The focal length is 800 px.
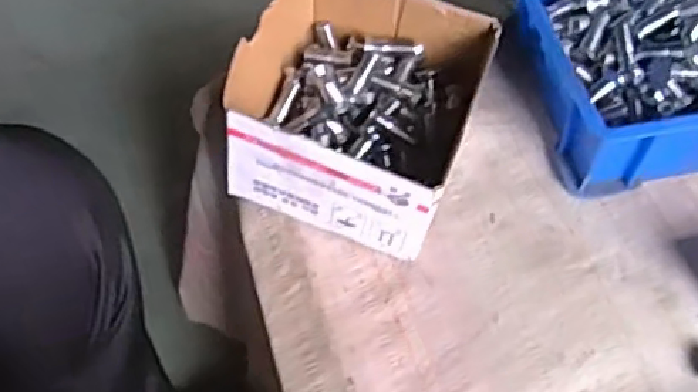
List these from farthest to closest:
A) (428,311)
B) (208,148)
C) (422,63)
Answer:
(208,148)
(422,63)
(428,311)

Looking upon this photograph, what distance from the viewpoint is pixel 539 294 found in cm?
49.5

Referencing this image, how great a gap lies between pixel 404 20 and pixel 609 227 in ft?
0.624

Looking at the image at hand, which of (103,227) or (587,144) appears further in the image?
(587,144)

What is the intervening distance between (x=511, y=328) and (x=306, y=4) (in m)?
0.247

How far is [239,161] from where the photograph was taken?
48.3 centimetres

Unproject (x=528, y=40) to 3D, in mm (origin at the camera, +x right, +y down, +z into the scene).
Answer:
(130, -113, 579)

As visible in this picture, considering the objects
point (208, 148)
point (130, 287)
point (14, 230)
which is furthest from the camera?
point (208, 148)

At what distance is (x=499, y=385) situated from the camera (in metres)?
0.464

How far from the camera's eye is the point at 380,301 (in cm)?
48.3

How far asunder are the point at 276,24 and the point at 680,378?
1.068ft

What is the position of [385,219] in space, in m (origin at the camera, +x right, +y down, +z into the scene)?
(0.021, 0.013, 0.466)

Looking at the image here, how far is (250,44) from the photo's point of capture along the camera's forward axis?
0.493m

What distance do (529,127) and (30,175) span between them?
338 mm

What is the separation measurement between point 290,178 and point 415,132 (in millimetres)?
94

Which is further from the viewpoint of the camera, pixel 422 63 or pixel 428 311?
pixel 422 63

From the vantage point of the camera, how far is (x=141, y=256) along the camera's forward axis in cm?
84.6

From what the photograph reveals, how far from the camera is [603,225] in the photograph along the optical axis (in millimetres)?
524

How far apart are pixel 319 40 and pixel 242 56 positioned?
8.6cm

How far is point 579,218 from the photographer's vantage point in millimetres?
527

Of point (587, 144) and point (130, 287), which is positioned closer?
point (130, 287)

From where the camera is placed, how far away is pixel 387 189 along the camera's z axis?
1.457 ft

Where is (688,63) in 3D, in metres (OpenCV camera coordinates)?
(0.229, -0.090, 0.542)
